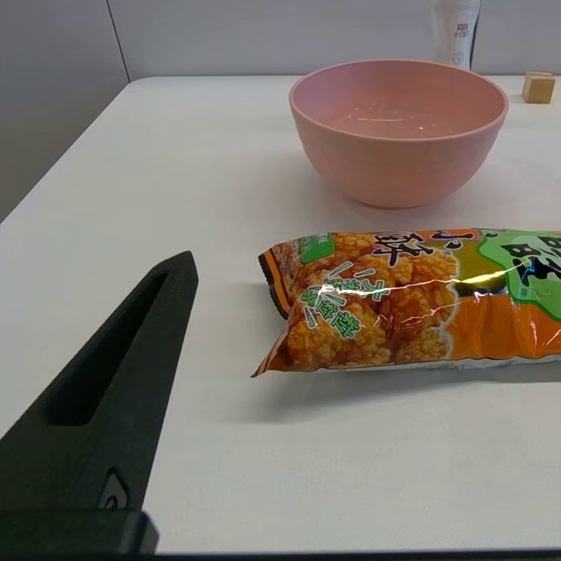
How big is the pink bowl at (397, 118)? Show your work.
True size ≈ 12.5 cm
Edges: (298, 133), (496, 133)
Size in the image = 496 - 298 = 198 px
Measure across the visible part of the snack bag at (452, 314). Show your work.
True size ≈ 7.2 cm
Edges: (449, 230), (455, 366)
Size in the image = √((455 - 449)² + (366 - 230)²) = 136 px
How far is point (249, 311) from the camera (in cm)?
28.8
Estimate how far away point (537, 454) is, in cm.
21.9
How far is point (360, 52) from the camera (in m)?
0.578
